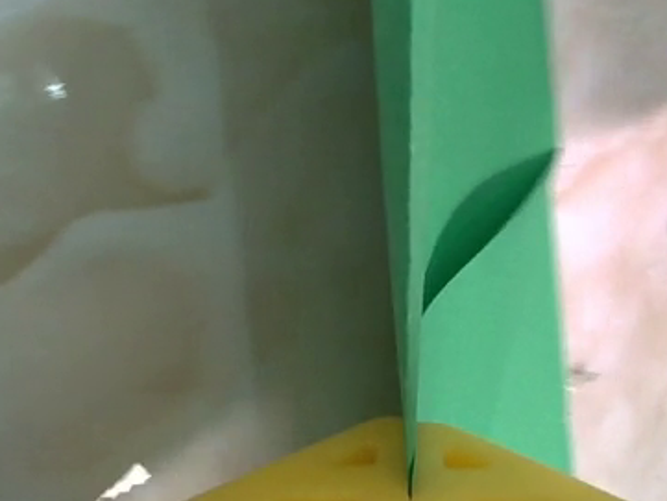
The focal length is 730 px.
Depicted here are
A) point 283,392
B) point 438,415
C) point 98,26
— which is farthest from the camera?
point 438,415

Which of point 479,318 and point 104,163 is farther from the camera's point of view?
point 479,318

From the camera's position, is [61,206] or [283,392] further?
[283,392]

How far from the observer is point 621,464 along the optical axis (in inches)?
7.18

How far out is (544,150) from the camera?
0.143 metres

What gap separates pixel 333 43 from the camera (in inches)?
4.20

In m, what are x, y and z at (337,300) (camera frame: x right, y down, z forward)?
(0.001, 0.008, 0.116)

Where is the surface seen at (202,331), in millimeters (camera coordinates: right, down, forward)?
(-17, 11, 102)

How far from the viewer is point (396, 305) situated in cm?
12.1

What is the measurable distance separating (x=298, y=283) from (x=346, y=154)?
2.1cm

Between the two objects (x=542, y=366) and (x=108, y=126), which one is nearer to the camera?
(x=108, y=126)

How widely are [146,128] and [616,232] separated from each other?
115mm

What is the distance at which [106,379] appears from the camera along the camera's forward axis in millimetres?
95

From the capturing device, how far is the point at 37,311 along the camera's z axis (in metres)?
0.088

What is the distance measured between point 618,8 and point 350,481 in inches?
4.86

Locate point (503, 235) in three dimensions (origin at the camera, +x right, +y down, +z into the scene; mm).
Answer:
(33, -3, 138)

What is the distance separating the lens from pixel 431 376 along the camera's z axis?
13.0 centimetres

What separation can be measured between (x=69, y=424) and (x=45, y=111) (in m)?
0.038

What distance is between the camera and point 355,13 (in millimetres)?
108

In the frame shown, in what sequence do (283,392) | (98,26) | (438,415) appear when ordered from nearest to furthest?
(98,26) → (283,392) → (438,415)

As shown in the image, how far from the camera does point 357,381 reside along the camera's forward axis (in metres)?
0.121

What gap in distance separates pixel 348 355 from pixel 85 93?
57 millimetres

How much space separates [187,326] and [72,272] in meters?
0.017
